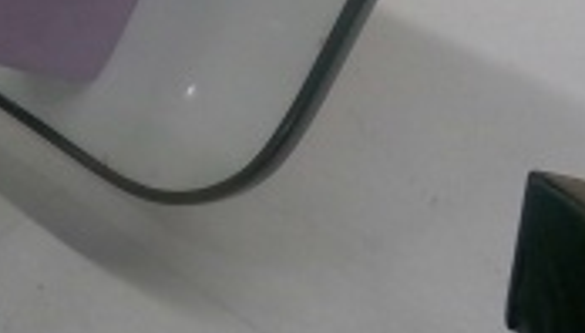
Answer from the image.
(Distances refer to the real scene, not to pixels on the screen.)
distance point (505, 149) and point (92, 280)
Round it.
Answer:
14 centimetres
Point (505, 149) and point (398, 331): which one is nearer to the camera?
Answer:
point (398, 331)
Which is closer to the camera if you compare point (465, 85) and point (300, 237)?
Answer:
point (300, 237)
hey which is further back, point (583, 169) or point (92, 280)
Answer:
point (583, 169)
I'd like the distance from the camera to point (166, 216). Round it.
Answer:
20 centimetres
